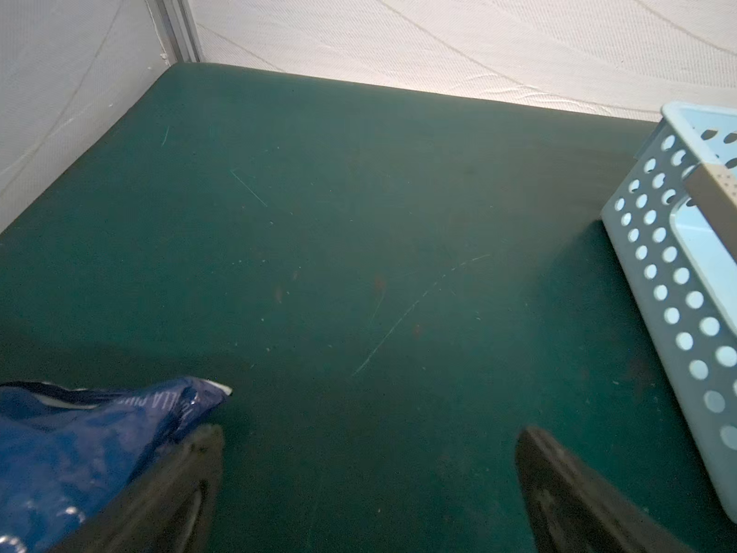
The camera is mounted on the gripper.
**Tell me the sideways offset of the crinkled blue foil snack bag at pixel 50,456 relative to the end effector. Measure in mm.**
98 millimeters to the left

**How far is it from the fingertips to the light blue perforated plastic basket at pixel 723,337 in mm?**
173 millimeters

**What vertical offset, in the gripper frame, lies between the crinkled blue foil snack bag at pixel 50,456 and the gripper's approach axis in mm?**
3 millimeters down

